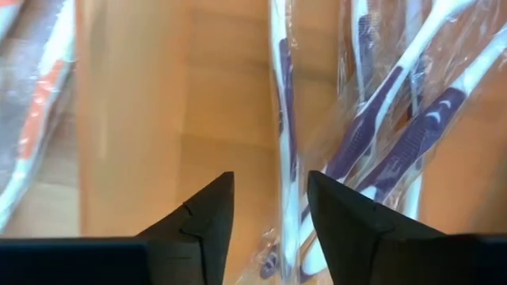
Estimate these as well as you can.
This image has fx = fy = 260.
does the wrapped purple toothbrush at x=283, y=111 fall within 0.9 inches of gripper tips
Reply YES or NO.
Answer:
NO.
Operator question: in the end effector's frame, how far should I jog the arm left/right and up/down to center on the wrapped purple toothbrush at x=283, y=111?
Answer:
Right: 0.2 inches; up: 1.0 inches.
